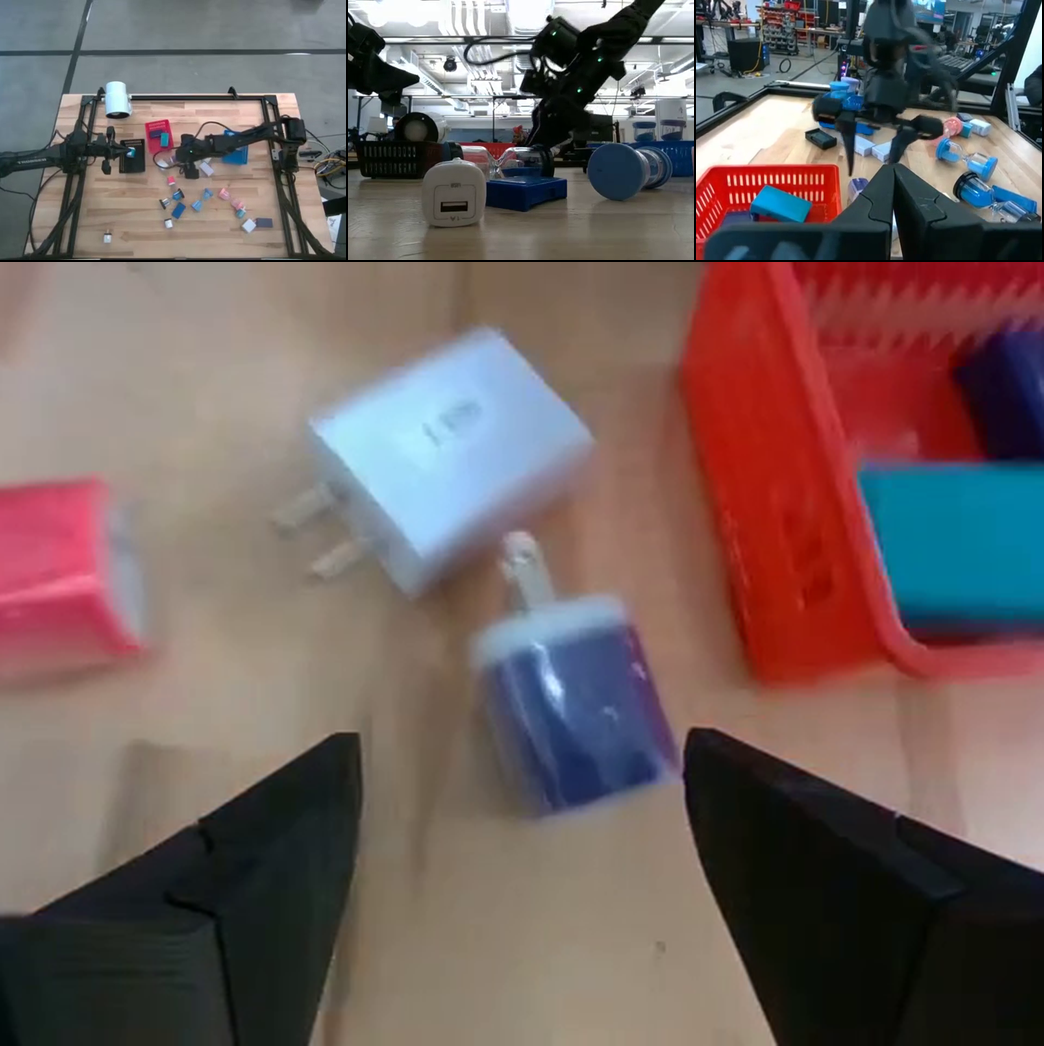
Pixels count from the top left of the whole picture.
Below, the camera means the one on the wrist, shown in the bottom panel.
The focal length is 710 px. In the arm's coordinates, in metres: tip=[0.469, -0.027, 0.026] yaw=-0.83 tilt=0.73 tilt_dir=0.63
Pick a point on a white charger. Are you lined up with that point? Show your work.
White charger: pixel (440, 456)
Going straight down, the gripper lands at: (524, 784)
Gap right in the image ≈ -0.016 m
Gap up in the image ≈ 0.063 m
Image right, in the arm's axes = (cos(yaw), sin(yaw)) = (cos(-0.83), sin(-0.83)) = (0.675, -0.738)
Image up, in the arm's axes = (-sin(yaw), cos(yaw)) = (0.738, 0.675)
Move = gap right × image right + gap up × image up = -0.016 × (0.675, -0.738) + 0.063 × (0.738, 0.675) = (0.036, 0.054) m
New position = tip + move = (0.469, -0.027) + (0.036, 0.054) = (0.505, 0.027) m
Distance to move = √(0.036² + 0.054²) = 0.065 m
Lined up (within 0.02 m)? 0.065 ≥ 0.02, so no
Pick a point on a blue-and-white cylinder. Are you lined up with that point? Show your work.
Blue-and-white cylinder: pixel (573, 707)
Going straight down, the gripper lands at: (524, 784)
Gap right in the image ≈ 0.008 m
Gap up in the image ≈ 0.012 m
Image right, in the arm's axes = (cos(yaw), sin(yaw)) = (cos(-0.83), sin(-0.83)) = (0.675, -0.738)
Image up, in the arm's axes = (-sin(yaw), cos(yaw)) = (0.738, 0.675)
Move = gap right × image right + gap up × image up = 0.008 × (0.675, -0.738) + 0.012 × (0.738, 0.675) = (0.014, 0.002) m
New position = tip + move = (0.469, -0.027) + (0.014, 0.002) = (0.483, -0.025) m
Distance to move = √(0.014² + 0.002²) = 0.014 m
Lined up (within 0.02 m)? 0.014 < 0.02, so yes
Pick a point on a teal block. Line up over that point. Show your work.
Teal block: pixel (1038, 539)
Going straight down, the gripper lands at: (524, 784)
Gap right in the image ≈ 0.107 m
Gap up in the image ≈ 0.051 m
Image right, in the arm's axes = (cos(yaw), sin(yaw)) = (cos(-0.83), sin(-0.83)) = (0.675, -0.738)
Image up, in the arm's axes = (-sin(yaw), cos(yaw)) = (0.738, 0.675)
Move = gap right × image right + gap up × image up = 0.107 × (0.675, -0.738) + 0.051 × (0.738, 0.675) = (0.110, -0.045) m
New position = tip + move = (0.469, -0.027) + (0.110, -0.045) = (0.579, -0.072) m
Distance to move = √(0.110² + (-0.045)²) = 0.119 m
Already lined up (within 0.02 m)? 0.119 ≥ 0.02, so no
